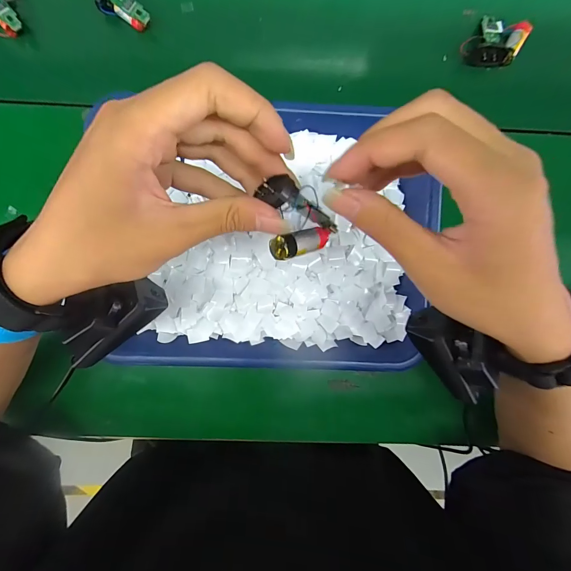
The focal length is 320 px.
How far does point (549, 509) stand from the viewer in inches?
9.51

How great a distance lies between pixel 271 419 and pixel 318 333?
0.391 feet

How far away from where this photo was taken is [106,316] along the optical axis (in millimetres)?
179

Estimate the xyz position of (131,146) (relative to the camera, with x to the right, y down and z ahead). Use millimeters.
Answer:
(-60, -54, 121)

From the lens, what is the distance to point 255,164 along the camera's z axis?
16.5 cm

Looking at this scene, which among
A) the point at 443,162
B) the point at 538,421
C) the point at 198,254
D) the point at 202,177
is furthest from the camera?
the point at 198,254

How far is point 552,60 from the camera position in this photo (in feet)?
1.47

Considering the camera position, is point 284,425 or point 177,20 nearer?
point 284,425

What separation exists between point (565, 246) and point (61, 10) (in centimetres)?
66.8

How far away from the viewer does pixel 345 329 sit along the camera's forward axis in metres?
0.33

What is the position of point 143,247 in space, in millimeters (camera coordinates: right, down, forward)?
(-67, -17, 146)

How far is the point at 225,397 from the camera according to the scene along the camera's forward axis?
0.35 m

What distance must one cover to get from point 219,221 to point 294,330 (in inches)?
7.32

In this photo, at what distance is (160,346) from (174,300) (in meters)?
0.05

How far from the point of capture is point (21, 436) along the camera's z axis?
27.4cm

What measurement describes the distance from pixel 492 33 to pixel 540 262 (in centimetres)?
33.3

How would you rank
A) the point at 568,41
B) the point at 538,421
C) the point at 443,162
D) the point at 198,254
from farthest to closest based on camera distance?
the point at 568,41, the point at 198,254, the point at 538,421, the point at 443,162

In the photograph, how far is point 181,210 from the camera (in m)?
0.15

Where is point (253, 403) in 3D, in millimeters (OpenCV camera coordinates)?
(-37, 133, 355)

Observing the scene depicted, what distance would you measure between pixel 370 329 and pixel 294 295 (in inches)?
3.41

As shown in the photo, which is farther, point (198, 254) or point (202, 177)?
point (198, 254)

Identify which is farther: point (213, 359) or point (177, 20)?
point (177, 20)

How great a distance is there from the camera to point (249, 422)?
13.95 inches
